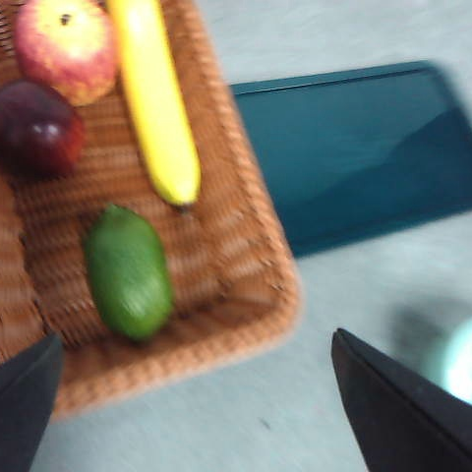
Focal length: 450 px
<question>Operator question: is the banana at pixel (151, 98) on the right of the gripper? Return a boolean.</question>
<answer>False</answer>
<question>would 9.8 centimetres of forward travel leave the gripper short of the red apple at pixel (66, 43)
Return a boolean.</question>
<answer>True</answer>
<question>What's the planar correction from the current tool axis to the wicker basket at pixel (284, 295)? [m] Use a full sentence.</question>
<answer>To line the gripper up with the wicker basket at pixel (284, 295) in its own frame, it should move 0.053 metres to the right and 0.064 metres down.</answer>
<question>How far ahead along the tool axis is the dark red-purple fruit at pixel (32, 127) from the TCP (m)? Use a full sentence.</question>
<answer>The forward offset of the dark red-purple fruit at pixel (32, 127) from the gripper's fingertips along the gripper's axis is 0.172 metres.</answer>
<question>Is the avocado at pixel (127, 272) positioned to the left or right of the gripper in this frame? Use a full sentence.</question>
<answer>Relative to the gripper, the avocado at pixel (127, 272) is on the left.</answer>
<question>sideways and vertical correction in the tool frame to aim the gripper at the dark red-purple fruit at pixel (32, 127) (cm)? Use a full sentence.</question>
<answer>The sideways and vertical offset from the gripper's axis to the dark red-purple fruit at pixel (32, 127) is 10.2 centimetres to the left and 3.8 centimetres up.</answer>
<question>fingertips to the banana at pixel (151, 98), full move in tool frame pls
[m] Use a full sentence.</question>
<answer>Measured from the fingertips in the gripper frame, the banana at pixel (151, 98) lies 0.034 metres to the left, 0.052 metres up and 0.224 metres forward.</answer>
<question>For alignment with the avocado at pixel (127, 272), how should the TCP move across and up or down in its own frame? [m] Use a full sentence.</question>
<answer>In the gripper's frame, pointing the fingers straight at the avocado at pixel (127, 272) calls for a shift of 0.043 metres to the left and 0.042 metres down.</answer>
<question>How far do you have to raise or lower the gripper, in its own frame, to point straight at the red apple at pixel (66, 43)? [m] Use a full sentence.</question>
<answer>For the arm to point straight at the red apple at pixel (66, 43), its up/down shift in the gripper's frame is 0.086 metres up.</answer>
